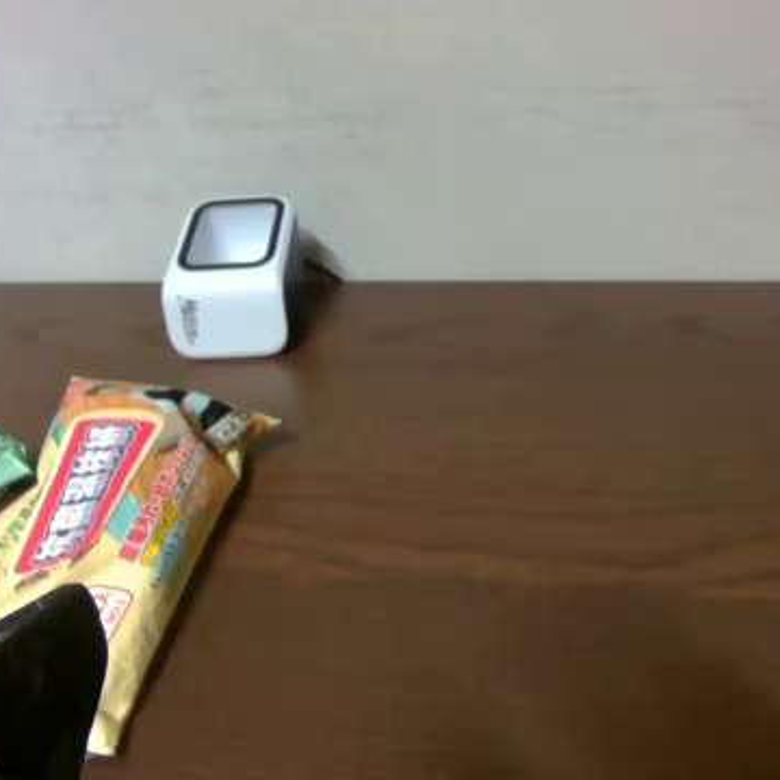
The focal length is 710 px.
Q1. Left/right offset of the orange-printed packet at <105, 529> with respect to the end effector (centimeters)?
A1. left 14.9

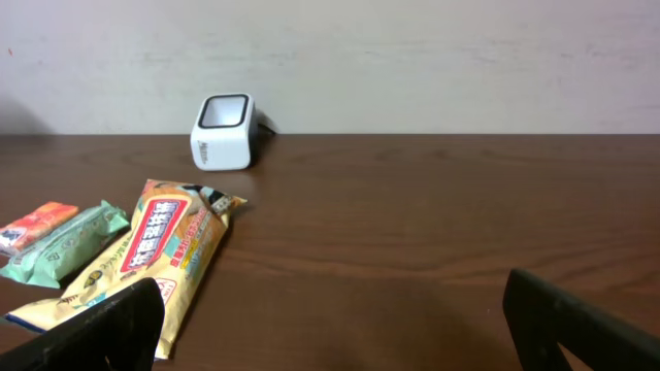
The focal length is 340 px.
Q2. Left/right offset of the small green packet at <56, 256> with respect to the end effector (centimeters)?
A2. left 26.2

